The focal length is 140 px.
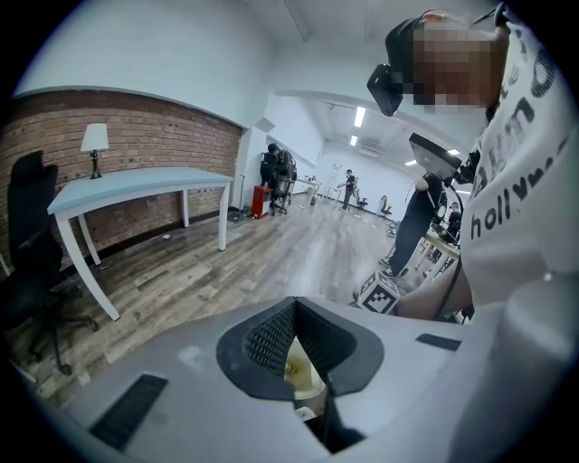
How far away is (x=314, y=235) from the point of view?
2.321m

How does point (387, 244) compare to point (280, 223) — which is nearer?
point (280, 223)

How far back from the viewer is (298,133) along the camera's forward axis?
3.369 metres

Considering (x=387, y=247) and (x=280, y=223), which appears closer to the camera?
(x=280, y=223)

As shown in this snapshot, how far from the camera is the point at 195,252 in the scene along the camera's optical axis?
1.197 metres

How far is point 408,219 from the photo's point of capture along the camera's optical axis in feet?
4.703

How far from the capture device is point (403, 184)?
4.805 meters

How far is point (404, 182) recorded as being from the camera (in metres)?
4.760

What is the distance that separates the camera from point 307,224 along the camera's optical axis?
2.715 m

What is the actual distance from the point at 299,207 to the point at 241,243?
253.1 centimetres

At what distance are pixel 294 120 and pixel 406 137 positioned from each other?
3589 millimetres

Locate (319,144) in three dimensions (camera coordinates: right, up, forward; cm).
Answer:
(115.1, 380.0, 531.5)

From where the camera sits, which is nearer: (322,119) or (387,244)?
(387,244)

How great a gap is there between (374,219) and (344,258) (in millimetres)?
4144

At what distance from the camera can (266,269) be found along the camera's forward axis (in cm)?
130.6

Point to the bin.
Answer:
[297,366]

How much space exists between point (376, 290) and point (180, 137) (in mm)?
1954

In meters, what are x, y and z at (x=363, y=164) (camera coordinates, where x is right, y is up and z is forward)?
(2.975, 2.875, 5.128)
